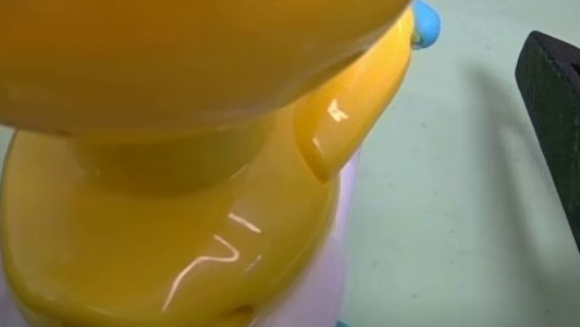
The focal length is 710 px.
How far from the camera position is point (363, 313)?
0.12 meters

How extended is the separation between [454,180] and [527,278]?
0.81 inches

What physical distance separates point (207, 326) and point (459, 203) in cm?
6.7

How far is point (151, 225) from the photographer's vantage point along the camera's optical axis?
8.1 cm

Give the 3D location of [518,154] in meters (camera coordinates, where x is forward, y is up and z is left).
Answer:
(0.140, 0.002, -0.042)

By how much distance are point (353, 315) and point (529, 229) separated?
0.116 feet

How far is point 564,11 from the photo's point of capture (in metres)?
0.16

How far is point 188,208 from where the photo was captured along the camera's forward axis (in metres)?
0.08

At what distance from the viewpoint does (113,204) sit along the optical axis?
82 mm

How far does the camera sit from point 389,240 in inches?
5.13

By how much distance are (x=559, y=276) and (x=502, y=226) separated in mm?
12

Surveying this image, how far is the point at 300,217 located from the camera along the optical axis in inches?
3.49

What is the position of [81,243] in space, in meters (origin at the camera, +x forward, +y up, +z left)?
(0.081, -0.009, 0.024)

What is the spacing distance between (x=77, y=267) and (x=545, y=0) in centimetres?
12.3

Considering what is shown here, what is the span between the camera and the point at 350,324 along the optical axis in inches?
4.82

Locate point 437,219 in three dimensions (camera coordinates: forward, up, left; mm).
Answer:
(133, -10, -26)

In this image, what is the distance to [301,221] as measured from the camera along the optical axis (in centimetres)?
8.9
